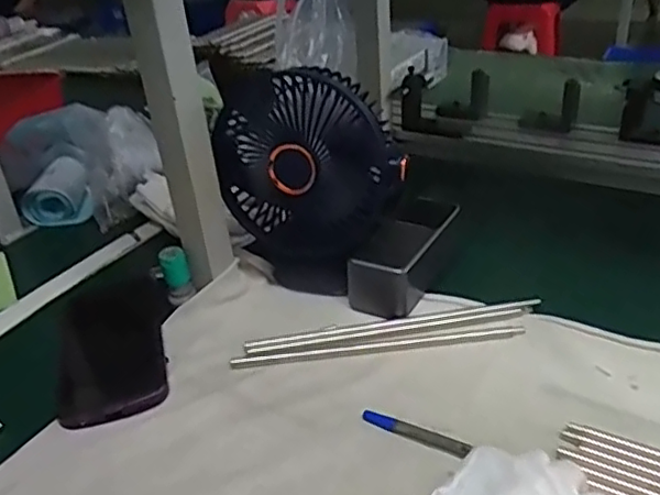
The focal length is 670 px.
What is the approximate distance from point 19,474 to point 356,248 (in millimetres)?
297

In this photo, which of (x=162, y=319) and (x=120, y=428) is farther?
(x=162, y=319)

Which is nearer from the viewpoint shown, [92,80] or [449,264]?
[449,264]

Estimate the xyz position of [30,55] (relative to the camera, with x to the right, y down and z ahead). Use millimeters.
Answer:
(-738, -472, 1654)

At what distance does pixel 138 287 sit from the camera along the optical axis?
633mm

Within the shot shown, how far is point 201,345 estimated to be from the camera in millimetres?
547

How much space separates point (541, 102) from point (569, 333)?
60.2cm

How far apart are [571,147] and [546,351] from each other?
36.4 cm

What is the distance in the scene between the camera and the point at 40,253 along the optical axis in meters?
0.713

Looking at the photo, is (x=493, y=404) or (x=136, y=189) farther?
(x=136, y=189)

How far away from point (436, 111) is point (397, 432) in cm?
53.7

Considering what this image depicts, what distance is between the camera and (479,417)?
1.488 ft

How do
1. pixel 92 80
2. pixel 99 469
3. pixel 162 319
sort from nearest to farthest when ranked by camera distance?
1. pixel 99 469
2. pixel 162 319
3. pixel 92 80

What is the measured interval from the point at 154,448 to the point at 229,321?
13.4 cm

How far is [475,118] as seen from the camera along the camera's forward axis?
860 millimetres

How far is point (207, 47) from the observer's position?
1132 millimetres

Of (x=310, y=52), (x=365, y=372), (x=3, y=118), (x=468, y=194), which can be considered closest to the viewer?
(x=365, y=372)

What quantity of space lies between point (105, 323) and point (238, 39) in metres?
0.734

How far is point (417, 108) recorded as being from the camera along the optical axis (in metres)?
0.843

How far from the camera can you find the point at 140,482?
0.435 m

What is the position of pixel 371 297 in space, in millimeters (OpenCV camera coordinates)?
(34, 42, 561)

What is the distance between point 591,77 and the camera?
1064 mm

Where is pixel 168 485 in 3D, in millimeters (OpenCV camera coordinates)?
(-103, 153, 431)
